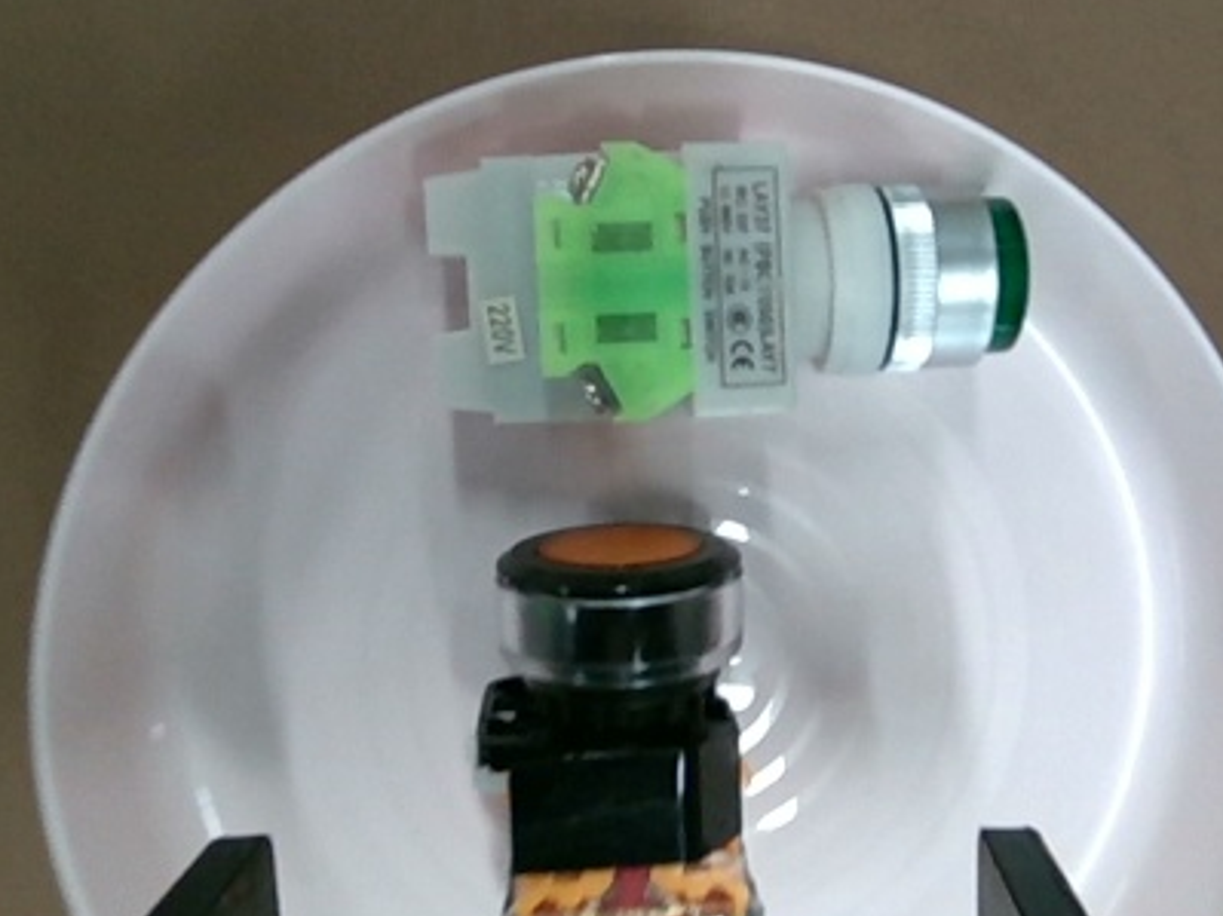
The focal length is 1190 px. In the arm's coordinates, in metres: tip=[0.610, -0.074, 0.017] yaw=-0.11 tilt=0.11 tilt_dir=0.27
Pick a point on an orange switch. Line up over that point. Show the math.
Orange switch: pixel (614, 788)
Spot straight below the gripper: (627, 853)
Error right in the picture ≈ -0.002 m
Error up in the picture ≈ 0.011 m
Picture right, in the arm's axes = (cos(yaw), sin(yaw)) = (cos(-0.11), sin(-0.11)) = (0.994, -0.110)
Picture up, in the arm's axes = (-sin(yaw), cos(yaw)) = (0.110, 0.994)
Move = error right × picture right + error up × picture up = -0.002 × (0.994, -0.110) + 0.011 × (0.110, 0.994) = (-0.001, 0.011) m
New position = tip + move = (0.610, -0.074) + (-0.001, 0.011) = (0.609, -0.063) m
Distance to move = √((-0.001)² + 0.011²) = 0.011 m
Lined up already (within 0.02 m)? 0.011 < 0.02, so yes
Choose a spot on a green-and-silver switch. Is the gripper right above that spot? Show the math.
Green-and-silver switch: pixel (700, 283)
Spot straight below the gripper: (627, 853)
Error right in the picture ≈ 0.010 m
Error up in the picture ≈ 0.079 m
Picture right, in the arm's axes = (cos(yaw), sin(yaw)) = (cos(-0.11), sin(-0.11)) = (0.994, -0.110)
Picture up, in the arm's axes = (-sin(yaw), cos(yaw)) = (0.110, 0.994)
Move = error right × picture right + error up × picture up = 0.010 × (0.994, -0.110) + 0.079 × (0.110, 0.994) = (0.019, 0.077) m
New position = tip + move = (0.610, -0.074) + (0.019, 0.077) = (0.629, 0.003) m
Distance to move = √(0.019² + 0.077²) = 0.079 m
Lined up (within 0.02 m)? 0.079 ≥ 0.02, so no
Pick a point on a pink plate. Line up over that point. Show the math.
Pink plate: pixel (213, 571)
Spot straight below the gripper: (627, 853)
Error right in the picture ≈ -0.060 m
Error up in the picture ≈ 0.038 m
Picture right, in the arm's axes = (cos(yaw), sin(yaw)) = (cos(-0.11), sin(-0.11)) = (0.994, -0.110)
Picture up, in the arm's axes = (-sin(yaw), cos(yaw)) = (0.110, 0.994)
Move = error right × picture right + error up × picture up = -0.060 × (0.994, -0.110) + 0.038 × (0.110, 0.994) = (-0.055, 0.044) m
New position = tip + move = (0.610, -0.074) + (-0.055, 0.044) = (0.555, -0.030) m
Distance to move = √((-0.055)² + 0.044²) = 0.070 m
Lined up already (within 0.02 m)? 0.070 ≥ 0.02, so no
